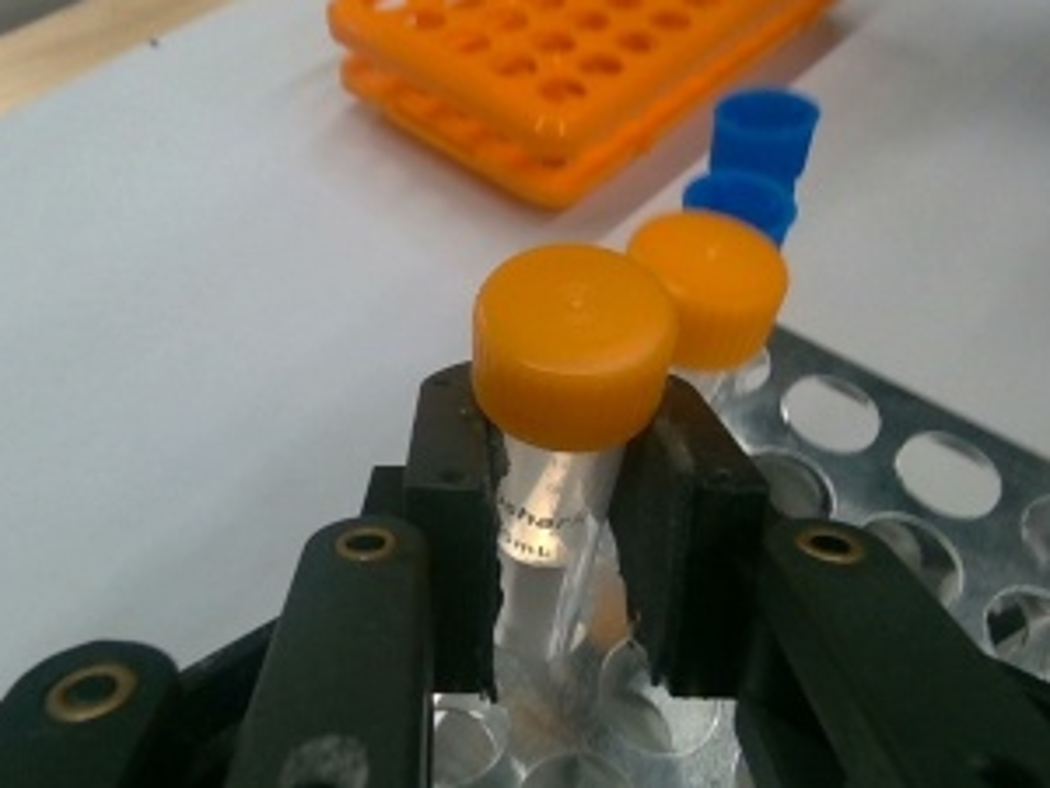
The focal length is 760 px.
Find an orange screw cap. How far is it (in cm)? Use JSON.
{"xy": [572, 313], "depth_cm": 7.5}
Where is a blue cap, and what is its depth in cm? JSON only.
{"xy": [736, 194], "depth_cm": 9.3}
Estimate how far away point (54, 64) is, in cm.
39.2
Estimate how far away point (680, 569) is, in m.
0.080
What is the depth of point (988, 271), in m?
0.283
